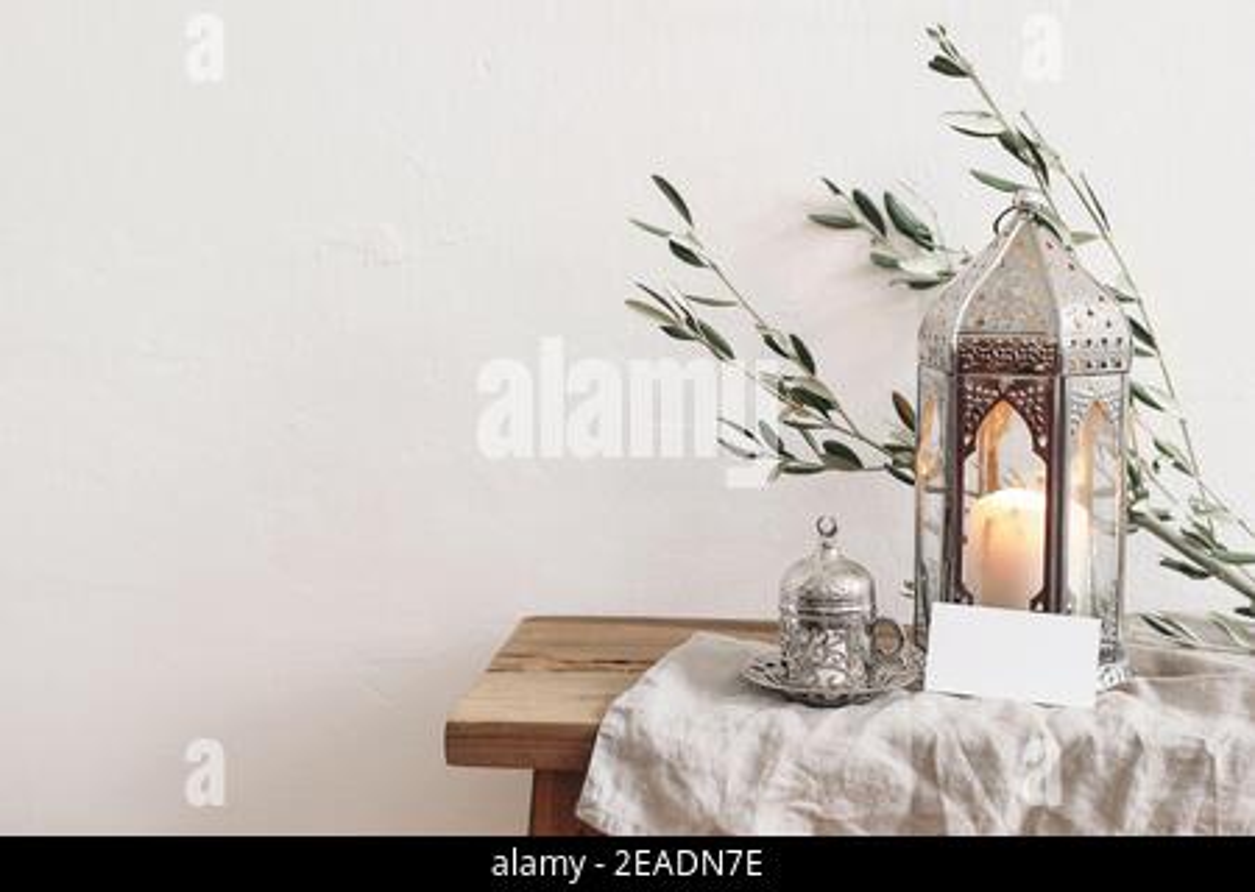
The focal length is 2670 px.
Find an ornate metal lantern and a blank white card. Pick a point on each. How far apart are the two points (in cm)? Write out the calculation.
Ornate metal lantern: at (1022, 436), depth ≈ 142.0 cm
Blank white card: at (1013, 653), depth ≈ 140.2 cm
Difference across the image ≈ 11.5 cm
Depth difference = 142.0 − 140.2 = 1.8 cm
Total distance = √(difference across the image² + depth difference²) = √(11.5² + 1.8²) = 11.6 cm
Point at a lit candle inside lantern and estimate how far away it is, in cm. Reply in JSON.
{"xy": [1005, 547], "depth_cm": 142.1}
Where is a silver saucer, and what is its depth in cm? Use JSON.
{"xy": [835, 695], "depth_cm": 139.8}
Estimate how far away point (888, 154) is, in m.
1.613
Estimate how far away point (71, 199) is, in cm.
165.9
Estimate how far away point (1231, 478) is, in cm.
161.2
